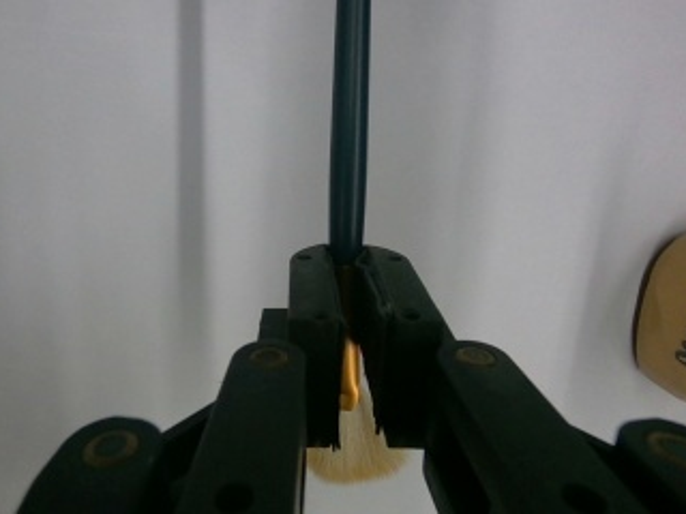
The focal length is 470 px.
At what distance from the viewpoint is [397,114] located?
17.1cm

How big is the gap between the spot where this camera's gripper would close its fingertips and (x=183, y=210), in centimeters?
7.2

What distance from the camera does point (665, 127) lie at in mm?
213

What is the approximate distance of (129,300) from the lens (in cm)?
15.6

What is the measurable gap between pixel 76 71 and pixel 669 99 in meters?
0.233

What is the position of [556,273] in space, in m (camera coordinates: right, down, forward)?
(0.094, 0.007, 0.214)

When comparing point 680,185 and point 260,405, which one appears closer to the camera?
point 260,405

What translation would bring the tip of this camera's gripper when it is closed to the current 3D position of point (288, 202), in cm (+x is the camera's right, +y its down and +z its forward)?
(-1.9, -2.6, 5.3)

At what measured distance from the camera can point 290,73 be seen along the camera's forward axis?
15.5 cm

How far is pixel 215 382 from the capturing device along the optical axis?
17.4 centimetres

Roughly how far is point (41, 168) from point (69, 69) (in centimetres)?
3.1

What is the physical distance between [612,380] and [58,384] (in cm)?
25.0

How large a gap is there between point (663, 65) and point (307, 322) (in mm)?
212

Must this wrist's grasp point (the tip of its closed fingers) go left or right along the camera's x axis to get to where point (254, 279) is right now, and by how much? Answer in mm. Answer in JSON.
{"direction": "left", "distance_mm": 32}

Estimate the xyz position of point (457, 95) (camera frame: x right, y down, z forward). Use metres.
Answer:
(0.042, -0.060, 0.177)

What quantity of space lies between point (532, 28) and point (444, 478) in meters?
0.172

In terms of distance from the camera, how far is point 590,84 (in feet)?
0.640

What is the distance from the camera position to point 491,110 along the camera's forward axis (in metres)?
0.183

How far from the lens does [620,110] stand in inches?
8.00

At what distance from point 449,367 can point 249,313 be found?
114mm

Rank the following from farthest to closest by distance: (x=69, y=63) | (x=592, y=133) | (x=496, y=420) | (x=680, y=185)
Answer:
(x=680, y=185) > (x=592, y=133) > (x=69, y=63) > (x=496, y=420)

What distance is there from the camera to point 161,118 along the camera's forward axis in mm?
145

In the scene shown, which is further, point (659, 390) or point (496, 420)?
point (659, 390)

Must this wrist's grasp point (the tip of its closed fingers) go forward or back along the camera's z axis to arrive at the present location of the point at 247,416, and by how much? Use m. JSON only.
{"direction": "back", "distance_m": 0.056}

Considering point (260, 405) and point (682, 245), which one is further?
point (682, 245)

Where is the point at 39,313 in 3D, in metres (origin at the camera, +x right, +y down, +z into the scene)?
(-0.101, 0.019, 0.147)

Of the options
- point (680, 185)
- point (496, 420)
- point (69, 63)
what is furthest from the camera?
point (680, 185)
